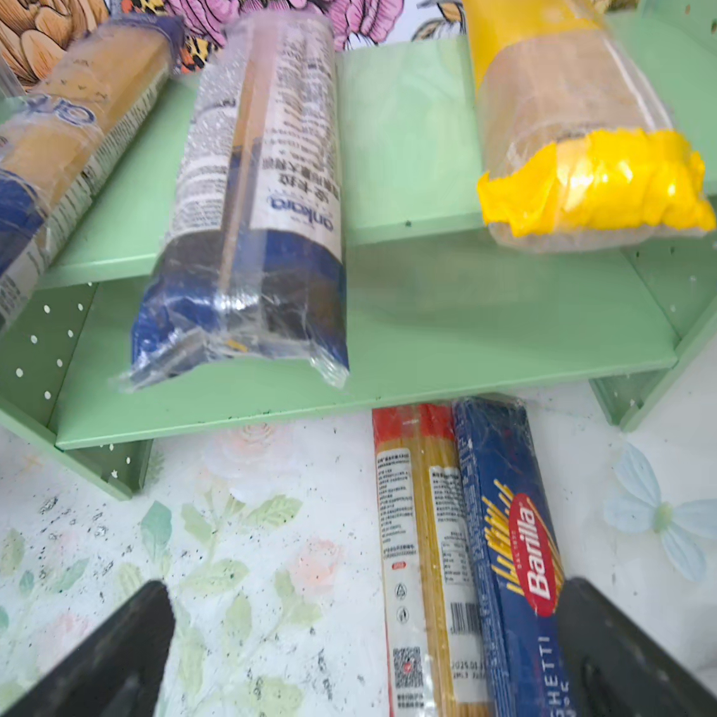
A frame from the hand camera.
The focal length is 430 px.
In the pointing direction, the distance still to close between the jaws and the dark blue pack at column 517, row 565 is 16.1 centimetres.
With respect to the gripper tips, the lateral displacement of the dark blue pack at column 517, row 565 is 12.0 centimetres right.
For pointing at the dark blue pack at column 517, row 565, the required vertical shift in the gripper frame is down.
